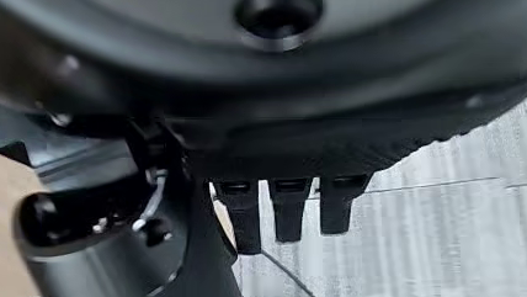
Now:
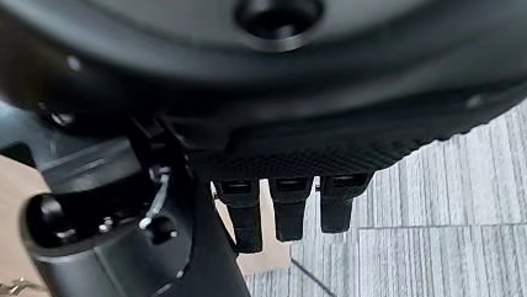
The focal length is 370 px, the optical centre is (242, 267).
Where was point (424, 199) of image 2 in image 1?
hidden
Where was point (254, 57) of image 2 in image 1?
on the gripper
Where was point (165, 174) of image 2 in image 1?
on the gripper
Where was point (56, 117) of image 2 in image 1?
on the gripper
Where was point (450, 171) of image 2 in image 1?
hidden
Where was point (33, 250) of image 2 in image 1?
on the gripper
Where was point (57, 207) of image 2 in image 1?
on the gripper
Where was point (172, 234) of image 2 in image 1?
on the gripper
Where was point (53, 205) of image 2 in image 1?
on the gripper
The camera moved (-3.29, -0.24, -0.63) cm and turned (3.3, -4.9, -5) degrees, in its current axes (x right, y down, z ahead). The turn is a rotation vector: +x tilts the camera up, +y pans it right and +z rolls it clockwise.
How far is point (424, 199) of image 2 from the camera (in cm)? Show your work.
Match in image 1: hidden, so can't triangulate
Depth ≈ 64.6 cm
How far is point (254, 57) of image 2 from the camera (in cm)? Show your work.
Match in image 1: it moves with the camera, so can't triangulate
Depth ≈ 4.5 cm
